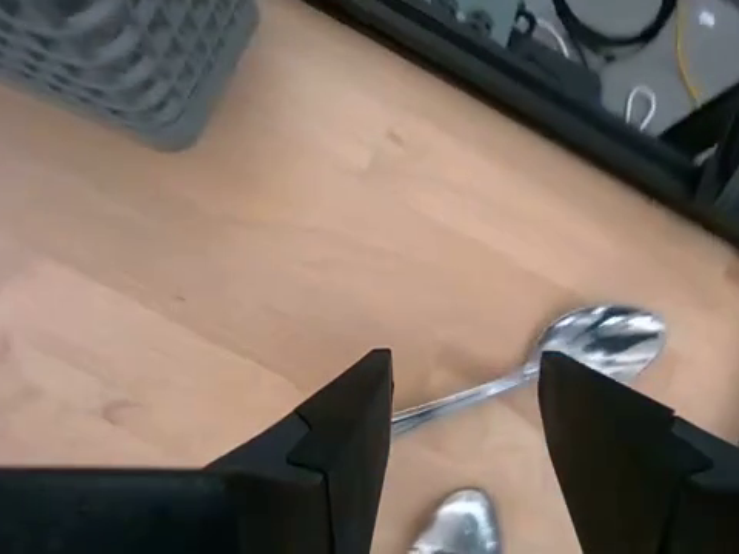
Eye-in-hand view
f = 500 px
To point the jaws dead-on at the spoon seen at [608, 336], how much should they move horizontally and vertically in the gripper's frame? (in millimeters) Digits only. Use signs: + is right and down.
+77, +50
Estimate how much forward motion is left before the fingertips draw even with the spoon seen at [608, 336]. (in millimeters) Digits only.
111
